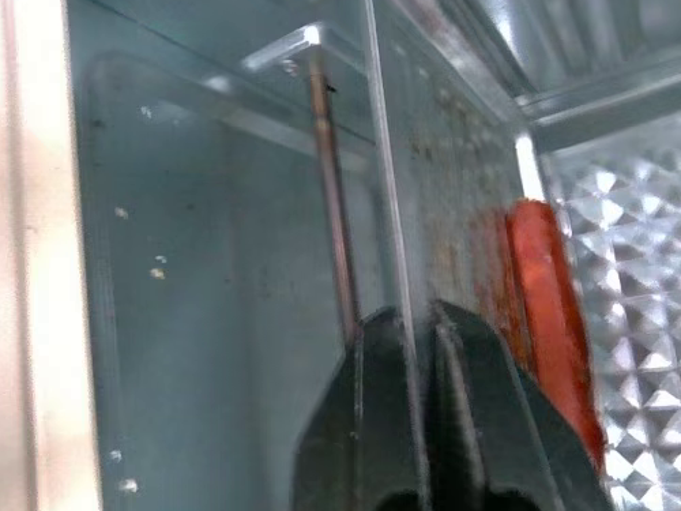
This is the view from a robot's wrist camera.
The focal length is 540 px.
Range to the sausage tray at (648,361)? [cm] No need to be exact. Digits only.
21
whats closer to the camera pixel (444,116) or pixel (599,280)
pixel (444,116)
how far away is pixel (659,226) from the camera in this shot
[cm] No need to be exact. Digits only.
21
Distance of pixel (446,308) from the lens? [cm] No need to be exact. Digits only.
8
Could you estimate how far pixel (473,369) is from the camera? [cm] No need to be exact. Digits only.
7
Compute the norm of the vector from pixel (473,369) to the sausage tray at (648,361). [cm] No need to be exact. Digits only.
17
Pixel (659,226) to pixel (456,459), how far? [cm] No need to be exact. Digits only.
19
